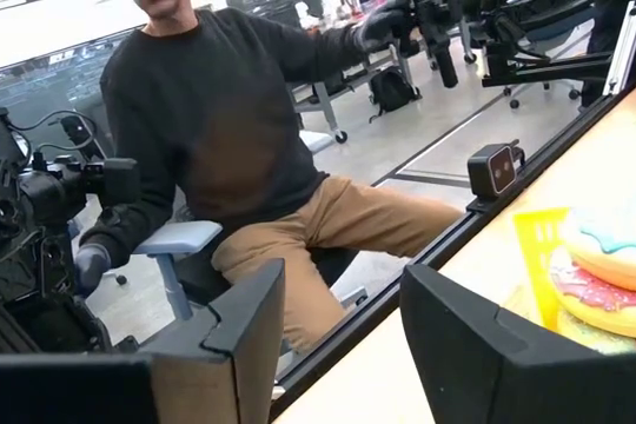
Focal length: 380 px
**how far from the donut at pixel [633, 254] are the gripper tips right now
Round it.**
7 in

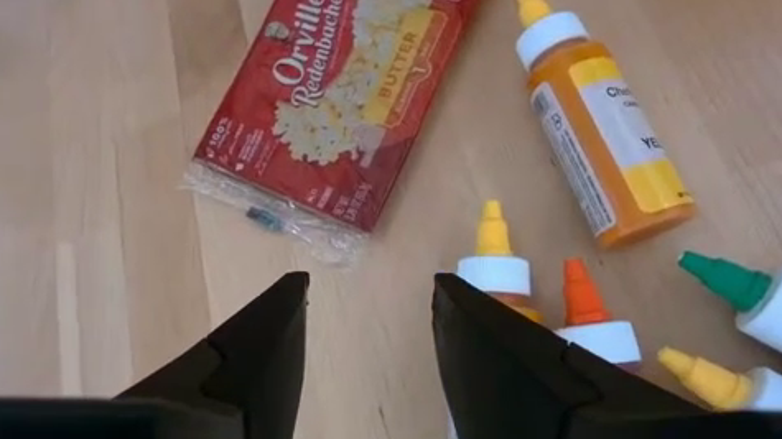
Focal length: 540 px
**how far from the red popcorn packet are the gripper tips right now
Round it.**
7 in

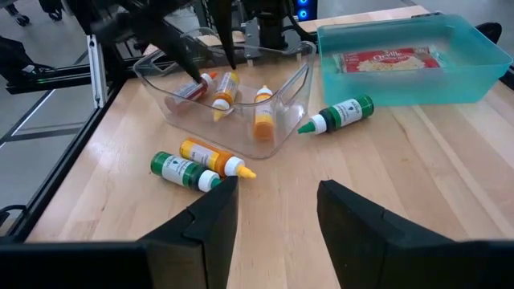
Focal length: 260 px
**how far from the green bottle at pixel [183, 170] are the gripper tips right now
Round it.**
10 in

